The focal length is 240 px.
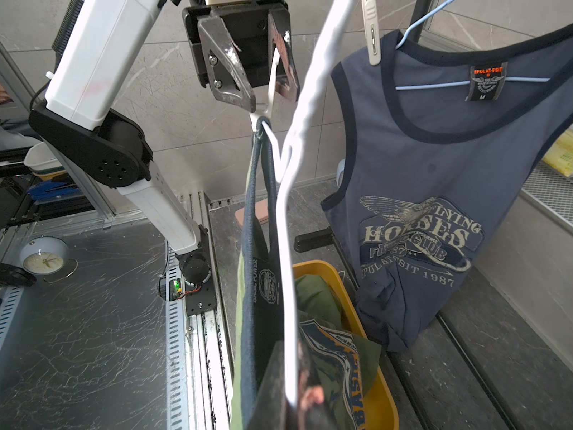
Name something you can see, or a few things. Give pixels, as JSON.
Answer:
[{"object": "white hanger", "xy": [285, 242]}]

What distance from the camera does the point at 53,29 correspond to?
0.493 meters

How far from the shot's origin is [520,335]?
21.90 inches

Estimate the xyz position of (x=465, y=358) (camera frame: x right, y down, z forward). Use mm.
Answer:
(393, 294, 510)

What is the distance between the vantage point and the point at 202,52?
0.738 feet

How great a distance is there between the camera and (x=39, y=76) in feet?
1.747

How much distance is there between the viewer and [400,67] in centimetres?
29.9

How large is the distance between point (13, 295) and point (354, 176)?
858mm

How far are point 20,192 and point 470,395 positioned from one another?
56.48 inches

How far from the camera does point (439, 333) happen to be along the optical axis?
560mm

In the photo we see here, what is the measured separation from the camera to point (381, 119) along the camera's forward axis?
33.7cm

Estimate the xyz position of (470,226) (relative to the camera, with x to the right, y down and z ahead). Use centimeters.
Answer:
(32.4, 1.8, 40.9)

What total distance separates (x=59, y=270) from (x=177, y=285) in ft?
1.013

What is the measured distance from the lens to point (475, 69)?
0.291 metres

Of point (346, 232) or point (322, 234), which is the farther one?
point (322, 234)

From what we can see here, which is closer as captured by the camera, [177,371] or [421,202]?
[421,202]

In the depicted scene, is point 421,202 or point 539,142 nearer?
point 539,142

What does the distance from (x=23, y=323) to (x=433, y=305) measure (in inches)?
36.85
